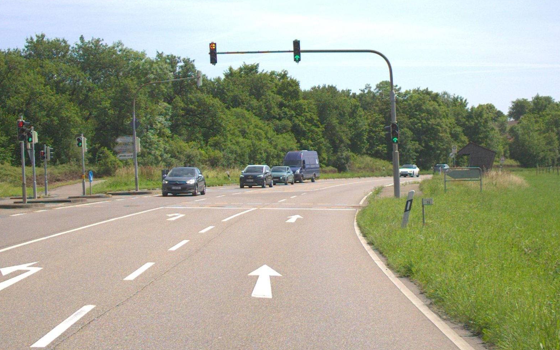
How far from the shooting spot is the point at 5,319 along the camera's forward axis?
1213 cm

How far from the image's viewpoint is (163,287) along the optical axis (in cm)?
1543

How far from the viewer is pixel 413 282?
16675mm

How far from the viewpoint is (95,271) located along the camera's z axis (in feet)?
57.7

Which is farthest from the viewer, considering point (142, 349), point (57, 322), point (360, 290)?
point (360, 290)

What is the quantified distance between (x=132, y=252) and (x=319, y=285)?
6692mm

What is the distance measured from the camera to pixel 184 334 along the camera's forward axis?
11119 millimetres

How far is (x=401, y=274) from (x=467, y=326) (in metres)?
5.89

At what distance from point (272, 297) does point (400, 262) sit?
17.6 feet

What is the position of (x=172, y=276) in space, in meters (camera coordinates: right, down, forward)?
(-1.50, 1.40, 17.10)

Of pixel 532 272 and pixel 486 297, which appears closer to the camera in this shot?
pixel 486 297

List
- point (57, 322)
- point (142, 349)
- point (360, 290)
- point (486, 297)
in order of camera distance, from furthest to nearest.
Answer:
point (360, 290)
point (486, 297)
point (57, 322)
point (142, 349)

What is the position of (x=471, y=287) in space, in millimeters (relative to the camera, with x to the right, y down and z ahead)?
(2112, 1235, 13564)

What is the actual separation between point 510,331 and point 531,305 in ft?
4.56

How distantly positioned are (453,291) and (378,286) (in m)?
2.47

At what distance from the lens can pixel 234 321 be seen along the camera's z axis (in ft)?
40.0

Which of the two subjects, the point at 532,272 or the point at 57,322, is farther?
the point at 532,272

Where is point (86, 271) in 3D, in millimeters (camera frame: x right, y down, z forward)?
(-2773, 1381, 17564)

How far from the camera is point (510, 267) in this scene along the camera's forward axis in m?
15.1

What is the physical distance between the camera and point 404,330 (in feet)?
38.7

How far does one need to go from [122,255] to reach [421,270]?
5913 millimetres

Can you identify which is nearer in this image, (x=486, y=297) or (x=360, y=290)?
(x=486, y=297)

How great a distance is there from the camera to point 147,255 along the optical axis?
20.9 m
